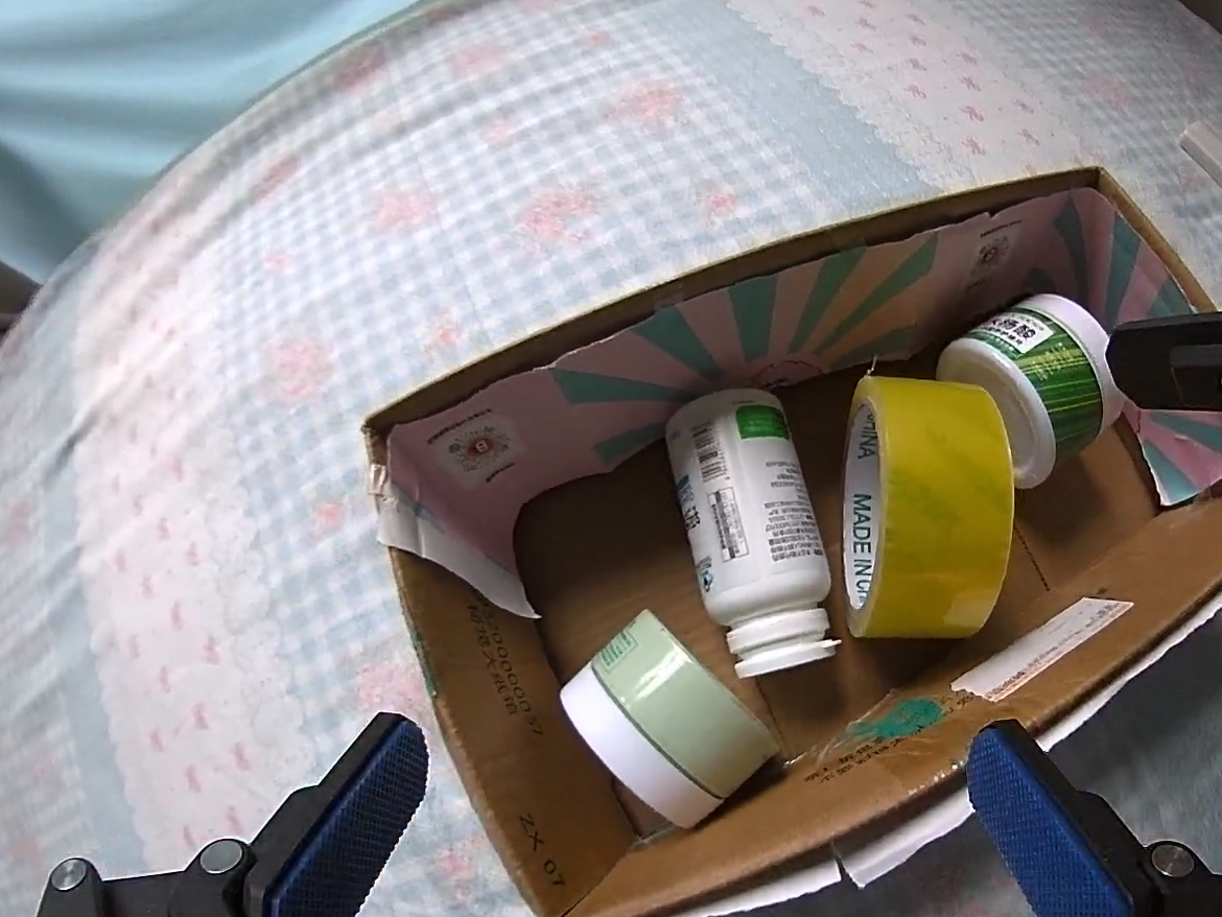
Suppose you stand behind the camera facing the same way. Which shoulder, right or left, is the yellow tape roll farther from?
Left.

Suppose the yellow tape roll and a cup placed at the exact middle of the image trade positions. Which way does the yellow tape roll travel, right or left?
Left.

